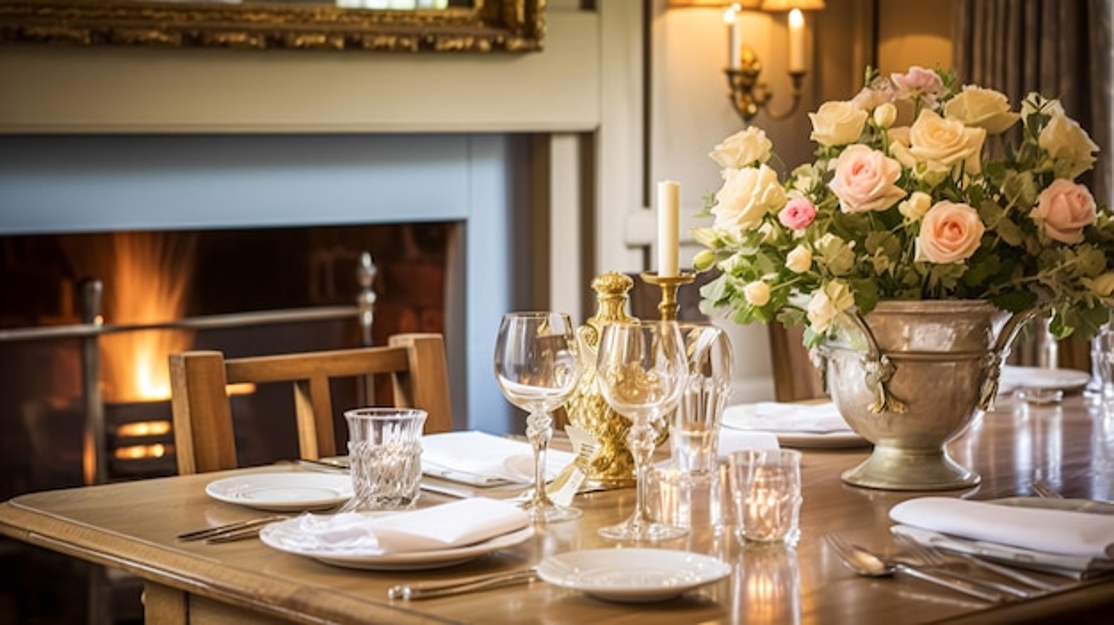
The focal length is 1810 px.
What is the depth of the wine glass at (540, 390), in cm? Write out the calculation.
Opposite edges: (537, 311), (537, 523)
True span across the line of sight: about 23.9 cm
Span in the image = 523 - 311 = 212 px
Depth = focal length * true span / span in the image = 1810 * 23.9 / 212 = 204.1 cm
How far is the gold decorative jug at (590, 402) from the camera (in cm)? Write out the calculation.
Opposite edges: (602, 273), (599, 488)
True span across the line of sight: about 25.9 cm
Span in the image = sqrt((602 - 599)^2 + (488 - 273)^2) = 215 px
Depth = focal length * true span / span in the image = 1810 * 25.9 / 215 = 218.0 cm
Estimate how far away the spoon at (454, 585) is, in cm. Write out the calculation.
Opposite edges: (387, 595), (538, 575)
True span across the line of sight: about 13.7 cm
Span in the image = sqrt((538 - 387)^2 + (595 - 575)^2) = 152 px
Depth = focal length * true span / span in the image = 1810 * 13.7 / 152 = 163.1 cm
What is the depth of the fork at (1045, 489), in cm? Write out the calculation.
Opposite edges: (1034, 480), (1059, 498)
True span across the line of sight: about 3.6 cm
Span in the image = sqrt((1059 - 1034)^2 + (498 - 480)^2) = 31 px
Depth = focal length * true span / span in the image = 1810 * 3.6 / 31 = 210.2 cm
